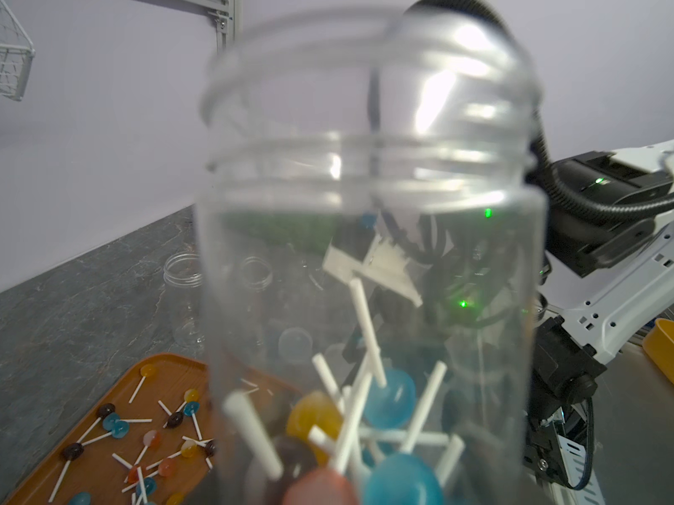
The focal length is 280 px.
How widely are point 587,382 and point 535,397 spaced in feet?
0.222

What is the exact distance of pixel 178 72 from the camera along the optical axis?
600 millimetres

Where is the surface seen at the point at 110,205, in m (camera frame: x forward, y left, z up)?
(0.563, 0.418, 0.082)

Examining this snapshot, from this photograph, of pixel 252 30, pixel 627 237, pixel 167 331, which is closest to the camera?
pixel 627 237

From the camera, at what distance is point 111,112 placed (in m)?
0.517

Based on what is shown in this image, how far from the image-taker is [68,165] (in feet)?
1.590

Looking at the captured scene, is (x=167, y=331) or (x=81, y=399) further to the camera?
(x=167, y=331)

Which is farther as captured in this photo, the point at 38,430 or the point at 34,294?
the point at 34,294

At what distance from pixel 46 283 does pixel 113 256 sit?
0.092 metres

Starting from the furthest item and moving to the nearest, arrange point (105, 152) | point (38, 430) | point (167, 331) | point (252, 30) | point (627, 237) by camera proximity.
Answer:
point (252, 30)
point (105, 152)
point (167, 331)
point (38, 430)
point (627, 237)

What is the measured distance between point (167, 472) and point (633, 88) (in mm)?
869

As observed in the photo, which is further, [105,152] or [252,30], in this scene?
[252,30]

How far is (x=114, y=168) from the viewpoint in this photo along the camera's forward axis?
0.548 m

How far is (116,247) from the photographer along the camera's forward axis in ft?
1.816

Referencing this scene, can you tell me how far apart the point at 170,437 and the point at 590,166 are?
0.472m

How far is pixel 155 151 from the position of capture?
0.611 meters

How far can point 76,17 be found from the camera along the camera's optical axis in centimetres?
43.5

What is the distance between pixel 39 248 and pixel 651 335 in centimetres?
118.1

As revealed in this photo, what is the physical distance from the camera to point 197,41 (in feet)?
2.023

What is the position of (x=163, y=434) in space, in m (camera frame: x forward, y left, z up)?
(0.325, 0.186, -0.184)

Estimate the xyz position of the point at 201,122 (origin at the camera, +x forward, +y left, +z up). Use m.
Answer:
(0.697, 0.316, 0.289)

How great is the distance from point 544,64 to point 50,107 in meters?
0.810

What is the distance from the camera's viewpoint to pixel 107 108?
1.665 ft
